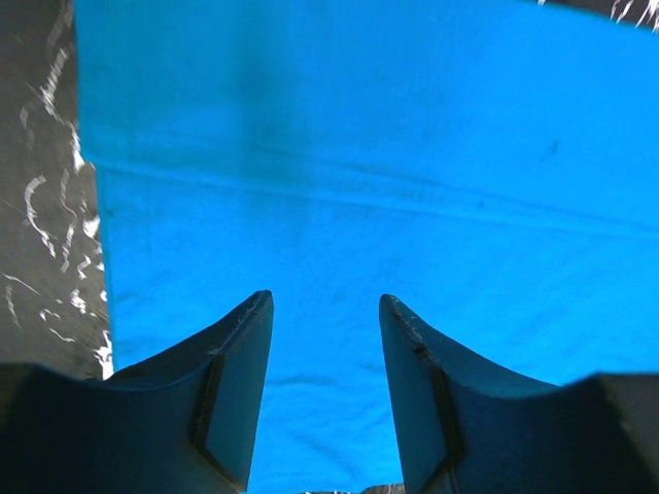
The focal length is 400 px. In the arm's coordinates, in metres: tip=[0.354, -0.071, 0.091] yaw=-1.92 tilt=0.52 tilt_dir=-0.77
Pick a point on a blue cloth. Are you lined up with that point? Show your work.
Blue cloth: at (449, 154)
Going straight down, the gripper lands at: (294, 230)
Offset right in the image ≈ 0.087 m
Offset up in the image ≈ 0.040 m
Image right, in the arm's axes = (cos(yaw), sin(yaw)) = (cos(-1.92), sin(-1.92)) = (-0.342, -0.940)
Image up, in the arm's axes = (-sin(yaw), cos(yaw)) = (0.940, -0.342)
Move = offset right × image right + offset up × image up = 0.087 × (-0.342, -0.940) + 0.040 × (0.940, -0.342) = (0.008, -0.095) m
New position = tip + move = (0.354, -0.071) + (0.008, -0.095) = (0.362, -0.166) m
Distance to move = √(0.008² + (-0.095)²) = 0.095 m
Lined up (within 0.02 m)? 0.095 ≥ 0.02, so no
